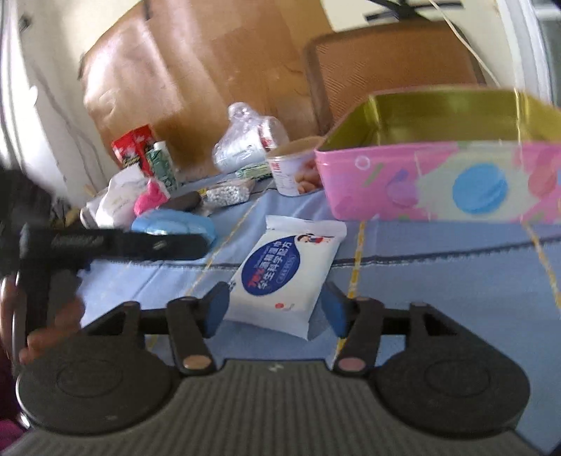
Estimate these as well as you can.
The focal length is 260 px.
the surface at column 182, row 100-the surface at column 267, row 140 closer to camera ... The surface at column 267, row 140
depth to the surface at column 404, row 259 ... 17 cm
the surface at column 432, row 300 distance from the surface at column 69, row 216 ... 97 cm
